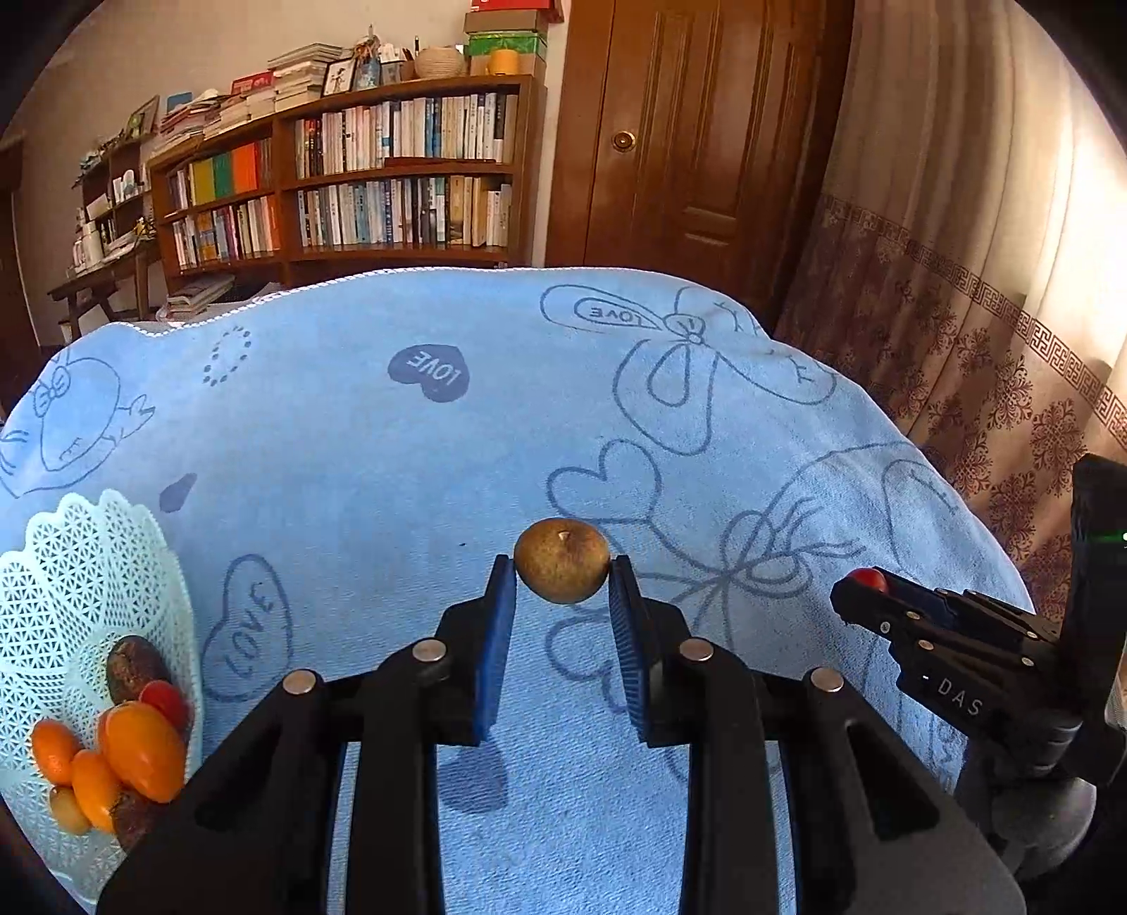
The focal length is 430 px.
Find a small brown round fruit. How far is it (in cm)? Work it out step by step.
Location: (562, 569)
Opposite edges: (553, 603), (568, 519)
Apparent size = √((568 - 553)² + (603 - 519)²) = 85 px
Physical size ≈ 2.5 cm
Depth = focal length × physical size / apparent size = 430 × 2.5 / 85 = 12.6 cm
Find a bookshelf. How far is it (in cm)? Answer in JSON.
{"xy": [395, 177], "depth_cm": 102.4}
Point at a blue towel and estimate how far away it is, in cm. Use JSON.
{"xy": [395, 465], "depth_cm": 24.9}
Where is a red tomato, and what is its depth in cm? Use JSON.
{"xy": [868, 579], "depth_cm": 17.0}
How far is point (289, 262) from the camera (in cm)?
117.4
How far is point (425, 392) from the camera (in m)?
0.303
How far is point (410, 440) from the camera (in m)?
0.266
